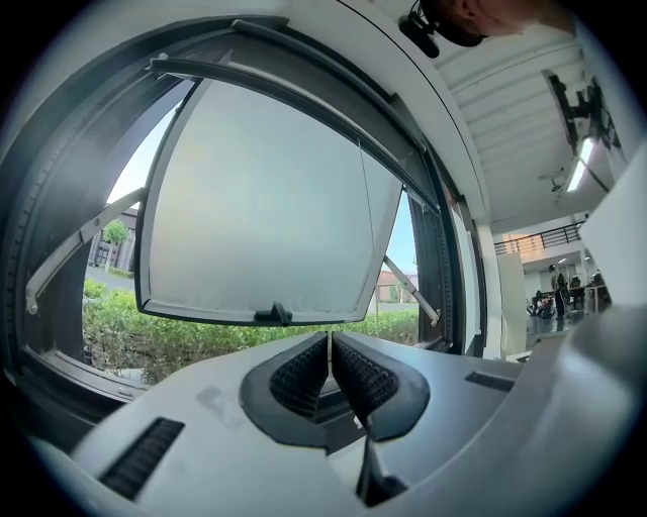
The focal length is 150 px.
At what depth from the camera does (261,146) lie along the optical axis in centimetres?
35.1

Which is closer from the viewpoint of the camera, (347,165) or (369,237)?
(347,165)

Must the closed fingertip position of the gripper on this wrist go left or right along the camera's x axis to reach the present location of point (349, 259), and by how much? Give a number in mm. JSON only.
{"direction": "right", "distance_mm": 77}

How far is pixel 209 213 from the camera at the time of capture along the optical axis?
12.82 inches

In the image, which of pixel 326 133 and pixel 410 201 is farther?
pixel 410 201

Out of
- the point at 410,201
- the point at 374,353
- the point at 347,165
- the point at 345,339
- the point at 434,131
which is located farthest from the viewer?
the point at 434,131

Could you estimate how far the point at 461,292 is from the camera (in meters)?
0.38

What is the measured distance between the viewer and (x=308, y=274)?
504 millimetres

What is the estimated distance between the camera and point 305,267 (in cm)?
49.5

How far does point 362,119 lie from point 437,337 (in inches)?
30.49

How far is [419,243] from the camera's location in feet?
1.74

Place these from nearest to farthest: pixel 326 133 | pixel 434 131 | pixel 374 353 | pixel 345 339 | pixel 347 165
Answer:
pixel 374 353 → pixel 345 339 → pixel 326 133 → pixel 347 165 → pixel 434 131

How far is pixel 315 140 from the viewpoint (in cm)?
42.4

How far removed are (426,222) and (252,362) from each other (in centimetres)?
62.5

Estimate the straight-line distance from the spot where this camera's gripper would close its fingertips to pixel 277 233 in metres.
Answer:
0.37

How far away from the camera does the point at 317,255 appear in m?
0.51

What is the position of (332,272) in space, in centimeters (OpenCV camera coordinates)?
(1.8, 5.3, 54.9)

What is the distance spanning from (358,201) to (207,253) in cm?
52.0

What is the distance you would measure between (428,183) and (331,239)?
0.45 metres

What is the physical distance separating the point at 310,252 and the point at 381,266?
31.1cm

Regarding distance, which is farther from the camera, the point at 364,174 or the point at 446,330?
the point at 364,174

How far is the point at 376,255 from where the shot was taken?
24.87 inches

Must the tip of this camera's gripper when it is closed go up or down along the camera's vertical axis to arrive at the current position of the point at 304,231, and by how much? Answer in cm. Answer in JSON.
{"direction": "up", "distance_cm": 13.4}

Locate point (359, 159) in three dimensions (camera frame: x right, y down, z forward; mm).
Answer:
(123, -375, 518)

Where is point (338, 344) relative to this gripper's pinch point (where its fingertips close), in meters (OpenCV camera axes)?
(-0.001, 0.004, -0.018)

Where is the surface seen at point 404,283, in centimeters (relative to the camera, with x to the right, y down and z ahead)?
(29.0, 9.7, 53.1)

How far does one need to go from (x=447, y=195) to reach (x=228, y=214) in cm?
74.9
